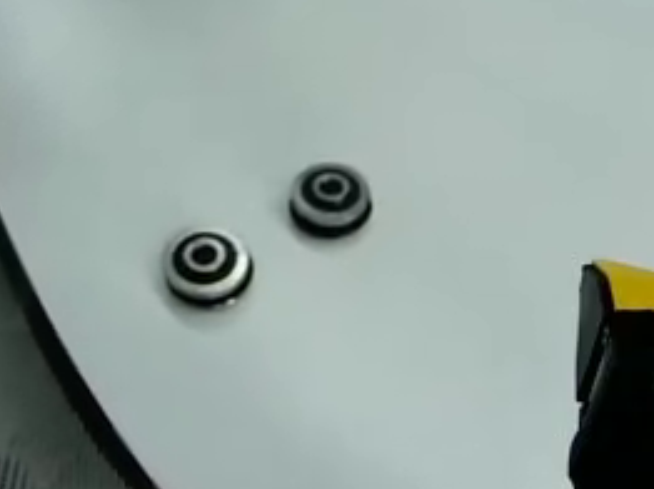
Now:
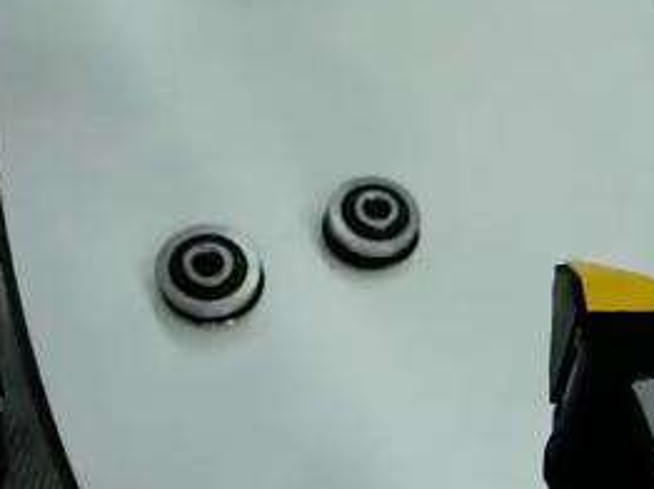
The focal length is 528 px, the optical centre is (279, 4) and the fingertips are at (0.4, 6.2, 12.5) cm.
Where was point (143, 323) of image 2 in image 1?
[155, 311]
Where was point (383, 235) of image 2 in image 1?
[340, 207]
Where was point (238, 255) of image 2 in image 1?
[227, 245]
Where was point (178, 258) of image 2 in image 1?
[179, 254]
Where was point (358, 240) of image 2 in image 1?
[320, 215]
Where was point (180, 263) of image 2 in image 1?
[182, 258]
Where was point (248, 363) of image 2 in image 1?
[250, 334]
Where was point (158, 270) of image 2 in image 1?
[163, 266]
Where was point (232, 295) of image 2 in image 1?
[228, 277]
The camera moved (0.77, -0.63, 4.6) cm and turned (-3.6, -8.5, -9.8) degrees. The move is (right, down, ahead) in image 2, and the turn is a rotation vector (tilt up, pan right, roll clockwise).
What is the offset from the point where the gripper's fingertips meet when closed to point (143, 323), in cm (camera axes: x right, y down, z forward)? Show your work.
Match in image 1: (155, 311)
Lens distortion: large, but it mostly cancels out here
Without the rotation = (155, 311) rotated by (3.6, 8.5, 9.8) degrees = (193, 243)
Disparity in y = 243 − 323 = -80 px
Pixels from centre = 243 − 4 = 239 px
Depth = (focal length × move down − pixels from centre × move ahead) ÷ disparity = (528 × (-0.63) − 239 × 4.6) ÷ (-80) = (-332.64 − 1099.4) ÷ (-80) = -1432.04 ÷ (-80) = 17.9 cm
Right of the camera ≈ -5.4 cm
Down from the camera ≈ 12.8 cm
Offset = (right, down, depth) − fingertips = (-5.4, 12.8, 17.9) − (0.4, 6.2, 12.5) = (-5.8, 6.6, 5.4) cm
Is that point where the fingertips would close? no
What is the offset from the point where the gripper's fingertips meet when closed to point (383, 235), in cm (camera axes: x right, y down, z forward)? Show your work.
Match in image 1: (340, 207)
Lens distortion: too large to triangulate
Depth by eye ≈ 20.6 cm
Right of the camera ≈ 4.4 cm
Down from the camera ≈ 9.9 cm
Offset = (right, down, depth) − fingertips = (4.4, 9.9, 20.6) − (0.4, 6.2, 12.5) = (4.0, 3.7, 8.1) cm
Is that point where the fingertips would close? no
